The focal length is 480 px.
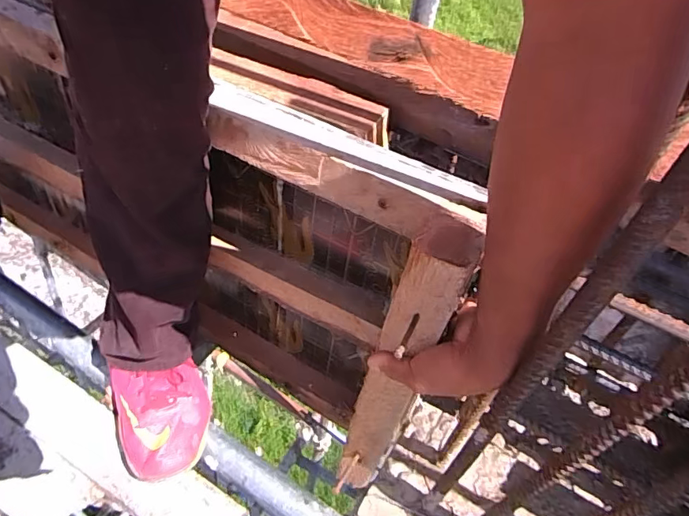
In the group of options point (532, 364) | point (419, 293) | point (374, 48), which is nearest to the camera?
point (532, 364)

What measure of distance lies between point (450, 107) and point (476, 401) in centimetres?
31.9

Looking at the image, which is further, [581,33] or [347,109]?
[347,109]

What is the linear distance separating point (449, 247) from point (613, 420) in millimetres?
159

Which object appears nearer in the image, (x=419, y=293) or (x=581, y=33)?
(x=581, y=33)

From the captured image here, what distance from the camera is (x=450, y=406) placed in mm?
714

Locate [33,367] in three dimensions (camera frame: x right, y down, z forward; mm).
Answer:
(-465, 164, 716)

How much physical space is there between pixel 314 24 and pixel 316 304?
31.4 cm

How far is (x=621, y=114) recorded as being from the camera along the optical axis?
0.205 meters

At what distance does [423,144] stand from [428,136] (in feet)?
0.040

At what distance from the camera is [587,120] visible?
0.212 m

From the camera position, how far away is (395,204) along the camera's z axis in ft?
1.386

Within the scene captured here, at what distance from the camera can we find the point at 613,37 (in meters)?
0.189

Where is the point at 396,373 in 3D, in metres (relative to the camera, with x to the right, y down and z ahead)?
(0.046, 0.103, 0.424)

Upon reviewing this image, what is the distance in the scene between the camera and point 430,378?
395mm

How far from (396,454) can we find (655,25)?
618 mm

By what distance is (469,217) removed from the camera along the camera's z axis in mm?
395

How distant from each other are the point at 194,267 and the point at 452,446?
385mm

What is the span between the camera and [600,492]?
0.650 metres

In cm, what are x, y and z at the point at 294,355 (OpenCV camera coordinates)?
(-8.0, 15.7, 76.7)

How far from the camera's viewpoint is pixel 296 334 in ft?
2.386

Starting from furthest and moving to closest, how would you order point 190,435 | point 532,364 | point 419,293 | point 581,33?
point 190,435 > point 419,293 > point 532,364 > point 581,33

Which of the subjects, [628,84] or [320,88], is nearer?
[628,84]
